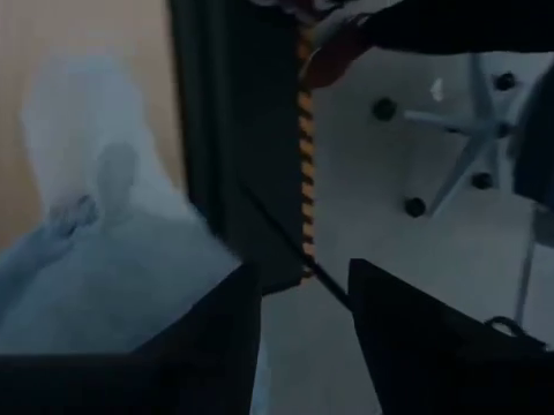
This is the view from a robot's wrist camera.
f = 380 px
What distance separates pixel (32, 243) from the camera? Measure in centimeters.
11.4
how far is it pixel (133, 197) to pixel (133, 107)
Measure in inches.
1.2
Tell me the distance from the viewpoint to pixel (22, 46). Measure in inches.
4.3
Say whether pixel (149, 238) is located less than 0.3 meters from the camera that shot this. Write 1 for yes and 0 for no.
1
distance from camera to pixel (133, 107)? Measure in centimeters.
12.6
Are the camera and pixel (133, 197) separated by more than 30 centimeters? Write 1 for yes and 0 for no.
0
